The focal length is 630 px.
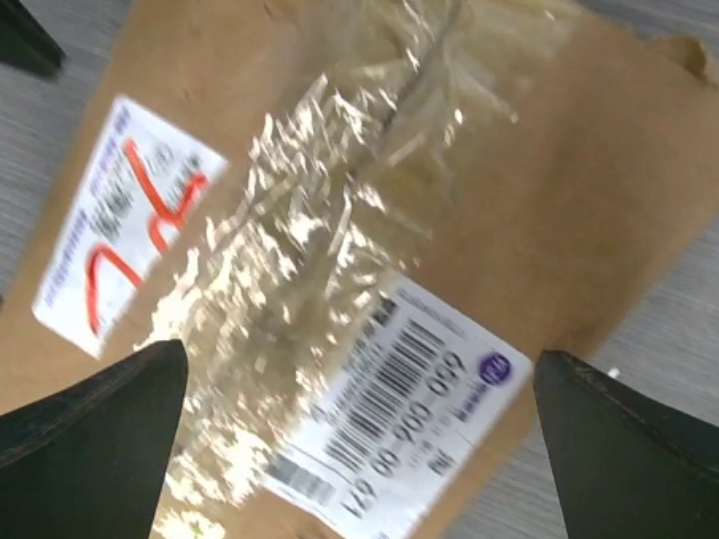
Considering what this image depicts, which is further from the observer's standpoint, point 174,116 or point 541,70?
point 174,116

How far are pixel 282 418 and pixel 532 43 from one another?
0.116 metres

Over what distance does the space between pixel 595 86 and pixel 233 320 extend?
0.358 feet

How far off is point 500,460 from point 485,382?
21mm

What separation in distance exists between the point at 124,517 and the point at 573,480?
0.086m

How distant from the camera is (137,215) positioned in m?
0.174

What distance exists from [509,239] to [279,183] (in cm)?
6.1

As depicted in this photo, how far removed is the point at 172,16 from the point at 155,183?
0.043 metres

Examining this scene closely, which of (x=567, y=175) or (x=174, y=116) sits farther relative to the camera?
(x=174, y=116)

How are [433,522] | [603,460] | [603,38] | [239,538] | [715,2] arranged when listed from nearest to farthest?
[603,460], [603,38], [433,522], [239,538], [715,2]

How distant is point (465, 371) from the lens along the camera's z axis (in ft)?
0.506

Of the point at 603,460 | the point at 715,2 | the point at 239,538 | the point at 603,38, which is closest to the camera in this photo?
the point at 603,460

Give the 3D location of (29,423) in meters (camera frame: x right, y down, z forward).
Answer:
(-0.050, 0.023, 0.094)

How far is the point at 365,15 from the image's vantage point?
5.96 inches

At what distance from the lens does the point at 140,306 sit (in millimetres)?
180

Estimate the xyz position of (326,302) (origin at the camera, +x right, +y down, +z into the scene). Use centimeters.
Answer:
(-0.9, 0.9, 16.7)

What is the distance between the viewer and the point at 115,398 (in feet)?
0.362

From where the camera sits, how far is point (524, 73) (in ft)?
0.461

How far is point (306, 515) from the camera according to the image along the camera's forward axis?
17.7 centimetres

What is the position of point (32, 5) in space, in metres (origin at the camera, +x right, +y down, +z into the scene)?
(-0.143, -0.116, 0.276)

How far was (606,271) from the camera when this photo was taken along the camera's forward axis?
0.464 feet

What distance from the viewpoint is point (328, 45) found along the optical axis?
0.155 metres

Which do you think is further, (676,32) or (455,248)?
(676,32)
